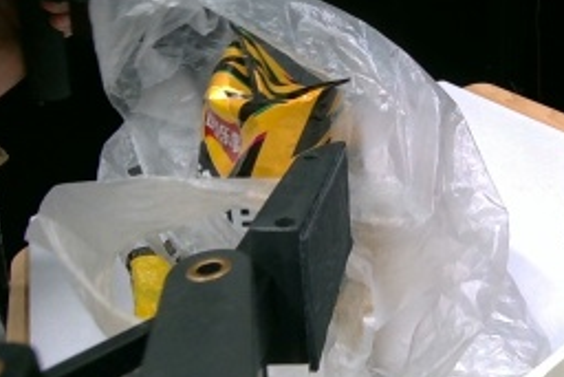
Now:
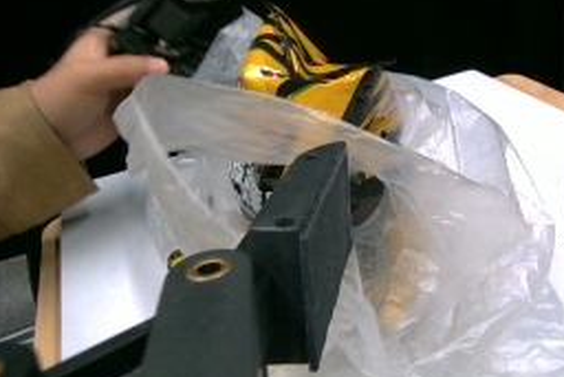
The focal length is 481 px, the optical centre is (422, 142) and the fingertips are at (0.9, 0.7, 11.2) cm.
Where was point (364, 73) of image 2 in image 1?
[320, 93]
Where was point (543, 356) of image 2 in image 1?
[508, 356]
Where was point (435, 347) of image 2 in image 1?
[403, 350]
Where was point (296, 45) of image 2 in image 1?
[261, 66]
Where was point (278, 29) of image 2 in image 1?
[243, 51]
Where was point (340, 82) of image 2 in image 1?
[297, 102]
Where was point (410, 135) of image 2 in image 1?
[373, 146]
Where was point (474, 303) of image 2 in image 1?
[441, 303]
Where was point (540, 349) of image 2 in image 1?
[505, 348]
